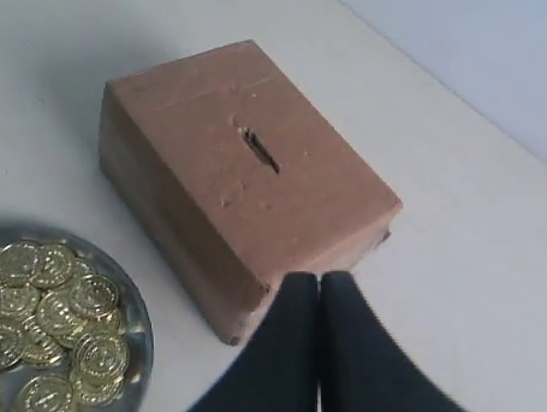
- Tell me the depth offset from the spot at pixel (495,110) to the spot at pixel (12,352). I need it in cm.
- around -20.9cm
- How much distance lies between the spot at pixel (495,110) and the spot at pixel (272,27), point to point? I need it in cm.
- around 26.5cm
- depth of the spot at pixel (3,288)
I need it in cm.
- around 44.0cm
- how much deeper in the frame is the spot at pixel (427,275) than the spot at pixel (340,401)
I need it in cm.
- around 44.6cm
